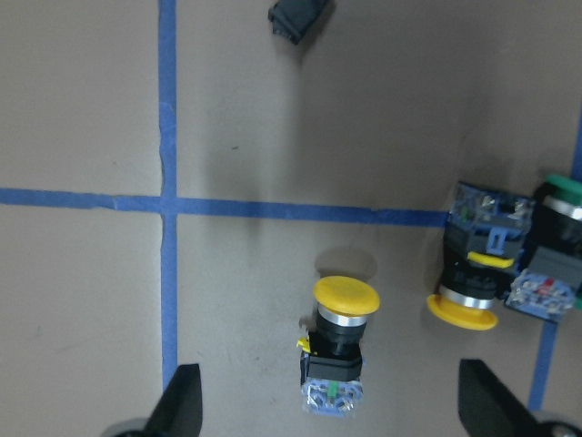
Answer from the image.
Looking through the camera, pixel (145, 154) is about 24 cm away.
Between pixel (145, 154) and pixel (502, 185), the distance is 21 cm.
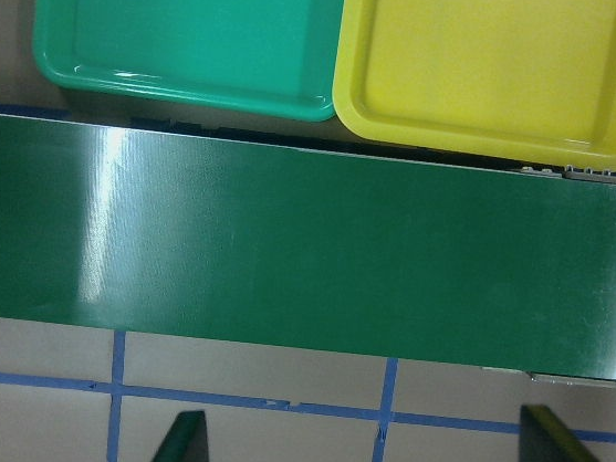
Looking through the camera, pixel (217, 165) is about 37 cm away.
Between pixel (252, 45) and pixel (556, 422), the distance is 37 cm.
